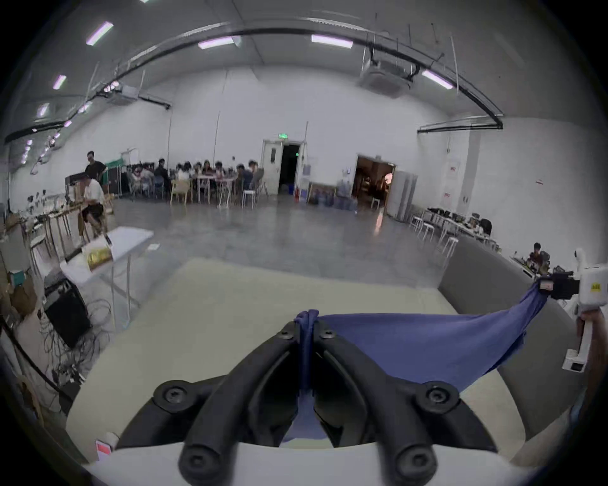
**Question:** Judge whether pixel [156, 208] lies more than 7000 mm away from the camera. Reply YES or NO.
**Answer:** NO

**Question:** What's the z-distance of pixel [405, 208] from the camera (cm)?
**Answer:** roughly 578.1 cm

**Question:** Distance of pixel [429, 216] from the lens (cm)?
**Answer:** roughly 573.2 cm

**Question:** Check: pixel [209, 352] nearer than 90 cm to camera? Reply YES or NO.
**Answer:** YES

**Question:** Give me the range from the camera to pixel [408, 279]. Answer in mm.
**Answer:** roughly 2388 mm

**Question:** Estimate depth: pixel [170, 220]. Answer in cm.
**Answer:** roughly 307.9 cm

